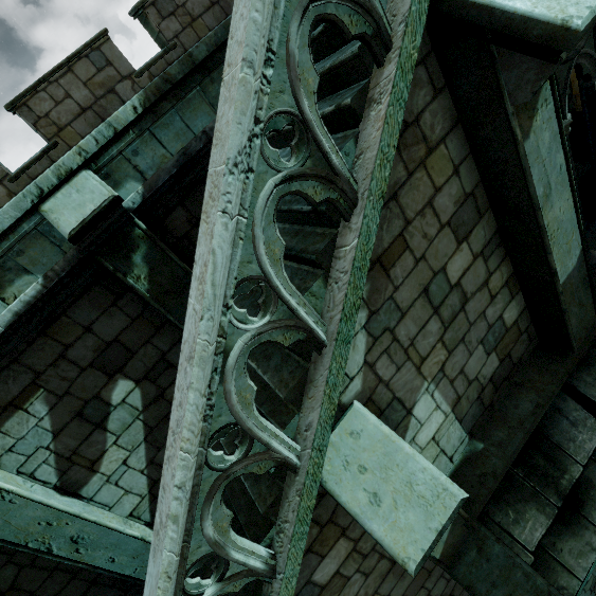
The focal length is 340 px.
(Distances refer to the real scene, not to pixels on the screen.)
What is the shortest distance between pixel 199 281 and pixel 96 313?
110 inches

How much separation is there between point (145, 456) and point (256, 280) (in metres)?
4.10

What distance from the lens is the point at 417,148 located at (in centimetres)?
292

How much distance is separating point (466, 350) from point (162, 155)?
425 cm

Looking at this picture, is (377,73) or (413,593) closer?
(377,73)

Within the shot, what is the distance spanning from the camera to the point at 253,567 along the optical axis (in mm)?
2907

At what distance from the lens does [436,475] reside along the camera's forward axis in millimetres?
2935

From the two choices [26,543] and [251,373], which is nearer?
[251,373]

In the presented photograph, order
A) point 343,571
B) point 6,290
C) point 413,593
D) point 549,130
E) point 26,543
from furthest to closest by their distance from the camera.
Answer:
point 413,593 → point 26,543 → point 343,571 → point 6,290 → point 549,130

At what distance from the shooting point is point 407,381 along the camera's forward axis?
3.60 metres

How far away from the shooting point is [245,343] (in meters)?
2.35

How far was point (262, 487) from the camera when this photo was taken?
3.22 metres

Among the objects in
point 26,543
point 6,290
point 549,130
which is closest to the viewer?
point 549,130

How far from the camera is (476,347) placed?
416 cm

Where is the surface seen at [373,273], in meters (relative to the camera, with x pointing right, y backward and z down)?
(0.65, -2.99, -0.22)

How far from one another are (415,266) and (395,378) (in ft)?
3.78

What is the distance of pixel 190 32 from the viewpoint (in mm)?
6975

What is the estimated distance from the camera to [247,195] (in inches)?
82.6

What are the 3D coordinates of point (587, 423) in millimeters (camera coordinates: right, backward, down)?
(3715, -4581, 1619)

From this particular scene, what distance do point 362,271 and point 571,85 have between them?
9.87m

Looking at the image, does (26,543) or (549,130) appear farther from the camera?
(26,543)

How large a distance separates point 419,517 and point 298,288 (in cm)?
211

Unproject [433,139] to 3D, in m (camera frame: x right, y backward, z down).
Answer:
(1.18, -2.98, -1.39)
